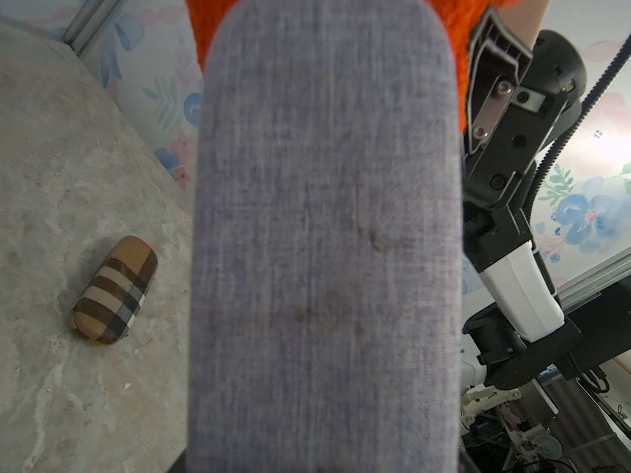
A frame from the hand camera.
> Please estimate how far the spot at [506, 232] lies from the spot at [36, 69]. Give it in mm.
723
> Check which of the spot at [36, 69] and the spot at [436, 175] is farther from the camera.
spot at [36, 69]
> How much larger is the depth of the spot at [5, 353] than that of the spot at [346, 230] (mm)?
232
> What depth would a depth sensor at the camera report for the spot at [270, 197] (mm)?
60
